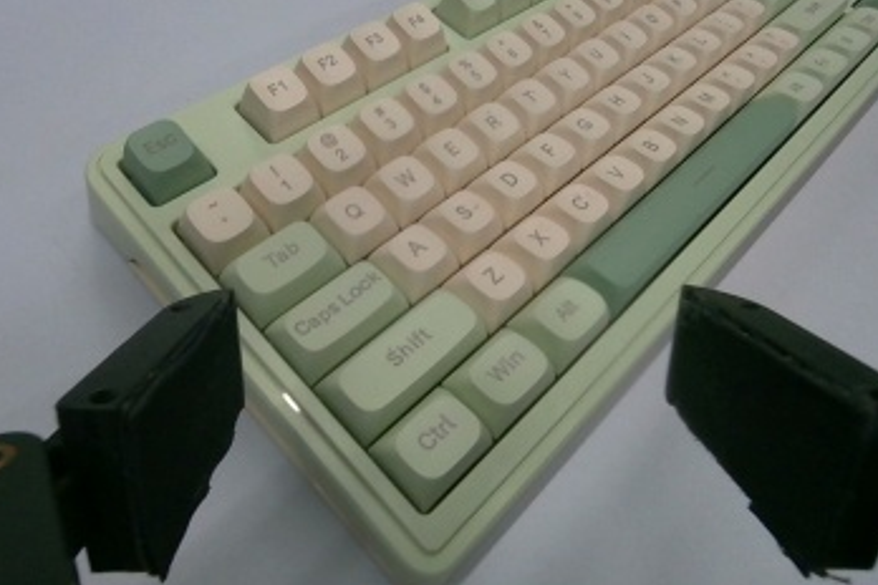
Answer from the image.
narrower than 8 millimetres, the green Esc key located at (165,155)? no
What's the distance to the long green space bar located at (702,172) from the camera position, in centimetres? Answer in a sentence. The long green space bar located at (702,172) is at a depth of 16.8 centimetres.
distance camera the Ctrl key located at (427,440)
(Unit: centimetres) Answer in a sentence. In this image, the depth of the Ctrl key located at (427,440) is roughly 11.5 centimetres.
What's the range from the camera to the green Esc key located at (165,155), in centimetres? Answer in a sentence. The green Esc key located at (165,155) lies at roughly 14.0 centimetres from the camera.
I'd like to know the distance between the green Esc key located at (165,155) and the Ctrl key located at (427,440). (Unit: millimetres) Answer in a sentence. A string stretched from the green Esc key located at (165,155) to the Ctrl key located at (427,440) would measure 97 millimetres.
